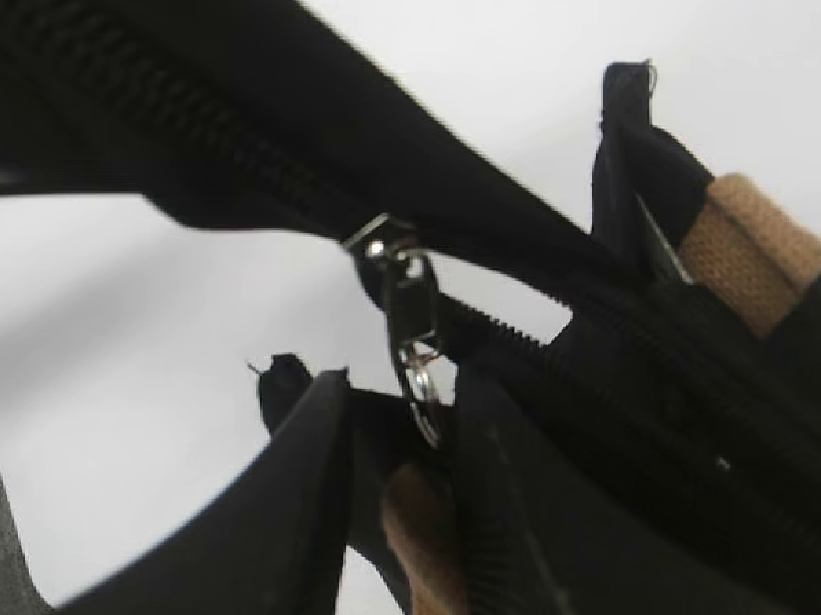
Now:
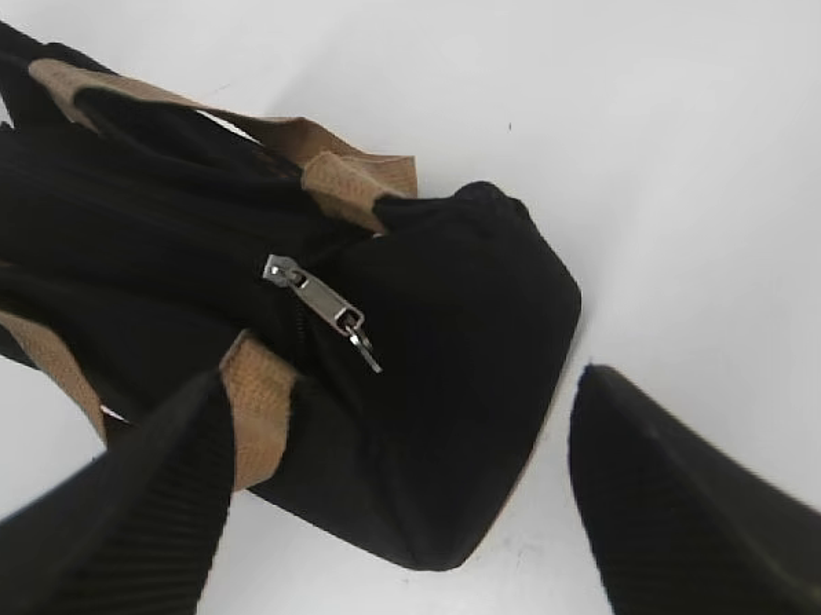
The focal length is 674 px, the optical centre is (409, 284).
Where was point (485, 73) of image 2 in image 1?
out of view
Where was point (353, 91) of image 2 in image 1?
out of view
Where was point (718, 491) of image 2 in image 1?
on the gripper
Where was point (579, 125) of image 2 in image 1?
out of view
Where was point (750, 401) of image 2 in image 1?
out of view
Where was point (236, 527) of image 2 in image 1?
out of view
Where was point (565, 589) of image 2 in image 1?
out of view
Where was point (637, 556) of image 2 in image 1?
on the gripper
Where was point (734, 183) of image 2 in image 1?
out of view
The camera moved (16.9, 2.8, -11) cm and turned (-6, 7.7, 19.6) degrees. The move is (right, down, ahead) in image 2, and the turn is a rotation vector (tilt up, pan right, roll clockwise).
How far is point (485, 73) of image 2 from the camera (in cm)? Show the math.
Match in image 1: out of view, so can't triangulate
Depth ≈ 39.5 cm
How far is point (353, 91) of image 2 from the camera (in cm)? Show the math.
Match in image 1: out of view, so can't triangulate
Depth ≈ 41.1 cm
